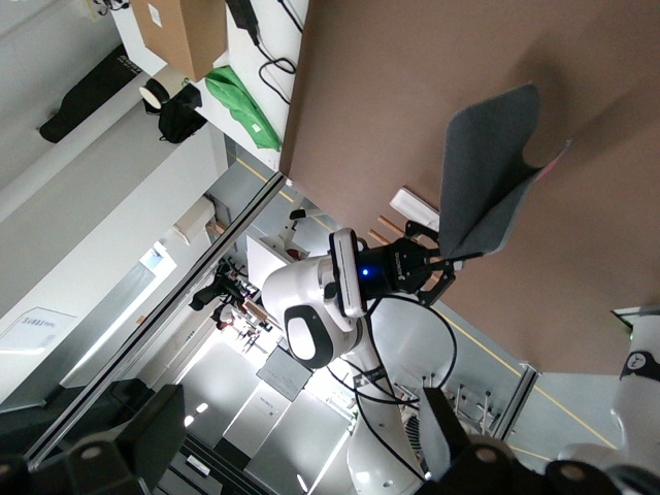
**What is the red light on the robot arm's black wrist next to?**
The light is blue, not red.

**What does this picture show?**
A white robot arm with a black gripper holds up a piece of dark grey cloth by a brown tabletop in a lab-like room, seen at a tilted angle.

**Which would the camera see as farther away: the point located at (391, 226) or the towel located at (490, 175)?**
point located at (391, 226)

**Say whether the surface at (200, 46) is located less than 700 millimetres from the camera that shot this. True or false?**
False.

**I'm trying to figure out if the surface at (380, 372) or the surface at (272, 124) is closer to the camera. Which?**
surface at (380, 372)

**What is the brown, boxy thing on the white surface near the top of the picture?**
It is a cardboard box.

